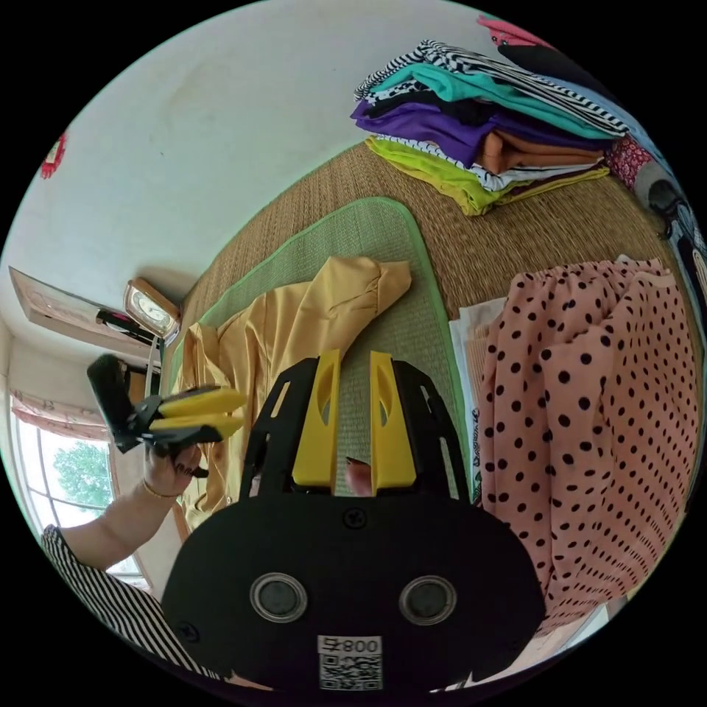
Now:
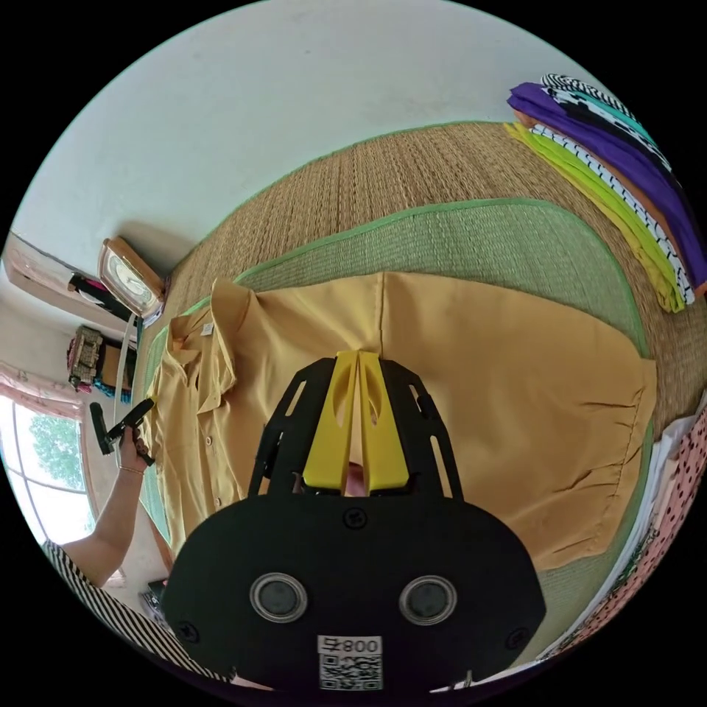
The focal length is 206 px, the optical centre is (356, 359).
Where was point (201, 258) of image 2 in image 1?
[203, 287]
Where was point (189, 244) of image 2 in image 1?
[194, 278]
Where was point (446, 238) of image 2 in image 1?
[301, 250]
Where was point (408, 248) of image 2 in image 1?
[286, 261]
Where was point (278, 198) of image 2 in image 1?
[242, 242]
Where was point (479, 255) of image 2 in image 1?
[312, 253]
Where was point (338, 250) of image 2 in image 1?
[262, 270]
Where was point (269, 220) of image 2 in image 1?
[237, 258]
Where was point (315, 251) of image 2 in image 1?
[254, 273]
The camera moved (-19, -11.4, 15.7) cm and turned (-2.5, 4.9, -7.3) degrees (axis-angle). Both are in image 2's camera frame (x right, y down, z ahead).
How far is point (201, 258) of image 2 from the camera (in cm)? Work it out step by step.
Same point in image 1: (203, 287)
Lens distortion: too large to triangulate
Estimated depth ≈ 41.1 cm
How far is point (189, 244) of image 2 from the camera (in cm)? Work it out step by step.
Same point in image 1: (194, 278)
Lens distortion: too large to triangulate
Estimated depth ≈ 45.8 cm
